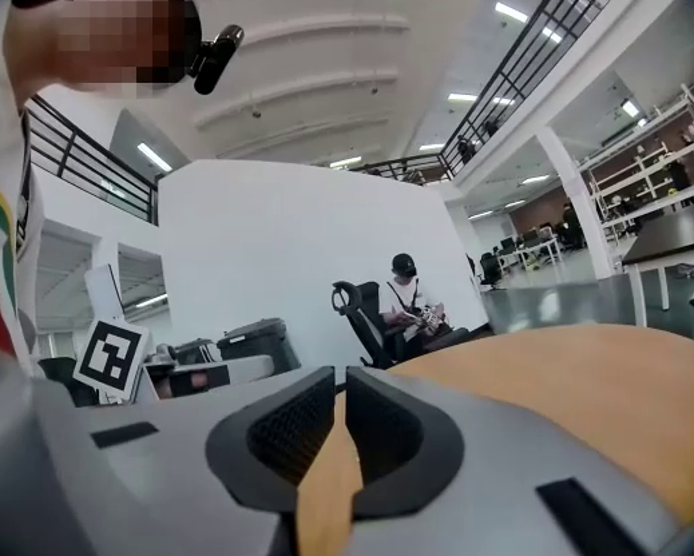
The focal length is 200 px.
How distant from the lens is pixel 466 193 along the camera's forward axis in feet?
14.431

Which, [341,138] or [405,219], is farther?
[341,138]

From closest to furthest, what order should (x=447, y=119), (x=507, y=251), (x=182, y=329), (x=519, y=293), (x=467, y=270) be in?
(x=182, y=329) → (x=467, y=270) → (x=519, y=293) → (x=447, y=119) → (x=507, y=251)

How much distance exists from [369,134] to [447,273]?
6626 millimetres

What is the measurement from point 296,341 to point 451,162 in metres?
5.721

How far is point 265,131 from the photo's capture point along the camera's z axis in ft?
16.651

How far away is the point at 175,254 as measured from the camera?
2.286 meters

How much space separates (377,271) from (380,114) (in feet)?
21.142

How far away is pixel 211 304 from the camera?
7.419 feet

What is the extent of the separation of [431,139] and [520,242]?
5358 mm

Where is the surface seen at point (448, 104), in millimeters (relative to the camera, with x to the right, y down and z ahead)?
(3496, -5746, 5087)

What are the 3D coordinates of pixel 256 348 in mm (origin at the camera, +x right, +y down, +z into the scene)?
(-740, 585, 1546)

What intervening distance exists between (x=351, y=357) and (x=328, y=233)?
1.547 metres

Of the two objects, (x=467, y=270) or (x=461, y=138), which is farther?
(x=461, y=138)

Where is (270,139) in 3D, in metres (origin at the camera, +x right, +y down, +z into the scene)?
(-2.392, -4.354, 5.334)

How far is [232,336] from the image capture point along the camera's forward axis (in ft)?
4.865

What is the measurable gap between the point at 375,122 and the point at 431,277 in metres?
6.465

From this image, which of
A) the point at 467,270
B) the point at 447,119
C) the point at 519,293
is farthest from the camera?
the point at 447,119

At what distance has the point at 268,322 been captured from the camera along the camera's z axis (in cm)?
175.5

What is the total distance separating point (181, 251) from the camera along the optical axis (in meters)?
2.297

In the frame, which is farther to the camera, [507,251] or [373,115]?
[507,251]

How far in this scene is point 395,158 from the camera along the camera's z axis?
276.58 inches

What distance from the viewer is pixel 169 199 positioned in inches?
93.08
